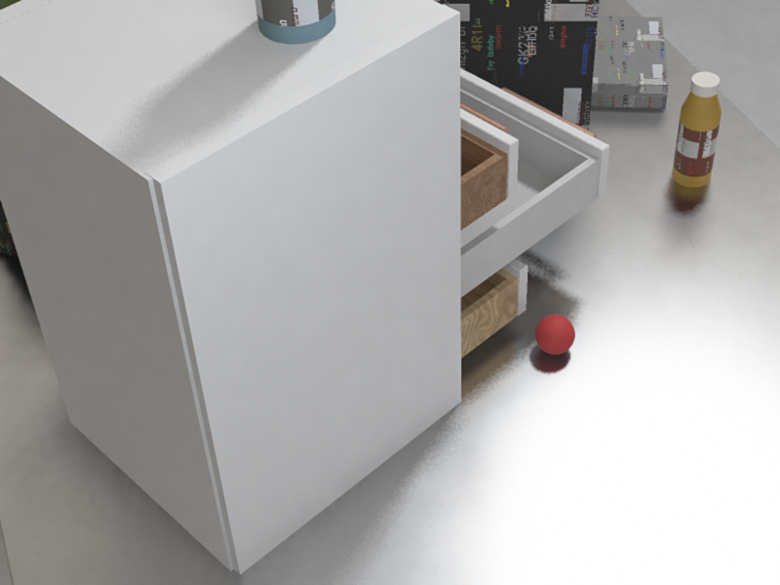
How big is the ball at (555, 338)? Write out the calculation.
True size ≈ 3.9 cm
Endpoints: (555, 315), (555, 354)
Size in pixels = 354 - 315 = 39 px
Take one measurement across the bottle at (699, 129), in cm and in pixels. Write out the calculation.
True size ≈ 4.2 cm
Endpoints: (679, 126), (717, 132)
Size in pixels = √((717 - 679)² + (132 - 126)²) = 38 px
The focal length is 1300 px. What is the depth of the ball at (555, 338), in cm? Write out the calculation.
Distance = focal length × true size / size in pixels = 1300 × 3.9 / 39 = 130.0 cm
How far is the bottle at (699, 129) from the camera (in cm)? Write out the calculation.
Distance = focal length × true size / size in pixels = 1300 × 4.2 / 38 = 143.7 cm
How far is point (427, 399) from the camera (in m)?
1.212
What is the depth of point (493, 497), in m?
1.176
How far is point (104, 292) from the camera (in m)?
1.000
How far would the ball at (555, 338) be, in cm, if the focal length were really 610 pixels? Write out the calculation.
Distance = focal length × true size / size in pixels = 610 × 3.9 / 39 = 61.0 cm
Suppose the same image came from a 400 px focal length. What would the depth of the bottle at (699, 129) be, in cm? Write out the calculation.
Distance = focal length × true size / size in pixels = 400 × 4.2 / 38 = 44.2 cm
